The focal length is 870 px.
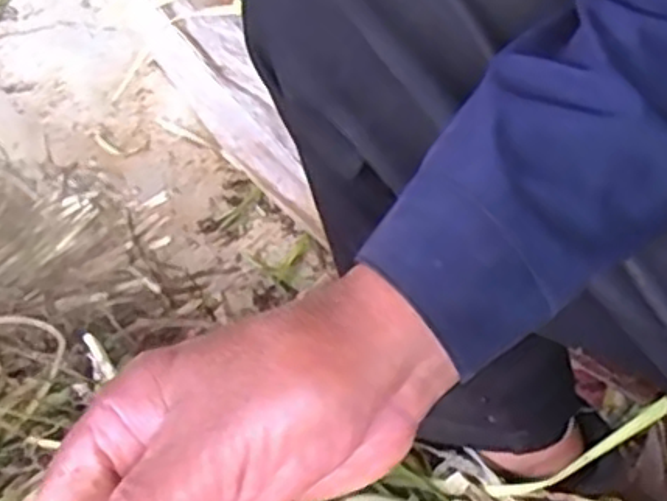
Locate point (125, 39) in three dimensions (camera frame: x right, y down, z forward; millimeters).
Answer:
(-281, -285, 1149)

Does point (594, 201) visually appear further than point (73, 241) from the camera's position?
No

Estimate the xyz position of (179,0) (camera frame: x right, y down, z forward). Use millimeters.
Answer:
(-183, -298, 1010)

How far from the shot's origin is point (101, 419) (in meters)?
0.303

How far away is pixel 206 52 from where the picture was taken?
0.966 m

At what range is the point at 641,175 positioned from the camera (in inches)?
12.39

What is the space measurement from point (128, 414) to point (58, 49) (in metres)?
0.986

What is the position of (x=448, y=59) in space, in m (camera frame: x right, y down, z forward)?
(0.055, -0.091, 0.404)

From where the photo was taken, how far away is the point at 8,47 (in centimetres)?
119.2

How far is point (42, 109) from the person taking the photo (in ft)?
3.633

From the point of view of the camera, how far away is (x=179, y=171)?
3.434 ft

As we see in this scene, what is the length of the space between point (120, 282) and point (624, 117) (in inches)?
18.16

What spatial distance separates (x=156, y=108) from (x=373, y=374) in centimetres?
89.4

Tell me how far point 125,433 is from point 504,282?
0.138m

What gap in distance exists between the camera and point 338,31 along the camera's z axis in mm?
424

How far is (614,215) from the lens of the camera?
1.043 ft

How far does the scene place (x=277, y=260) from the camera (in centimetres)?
94.2

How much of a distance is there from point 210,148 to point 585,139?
2.635 feet

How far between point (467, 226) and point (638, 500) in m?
0.509
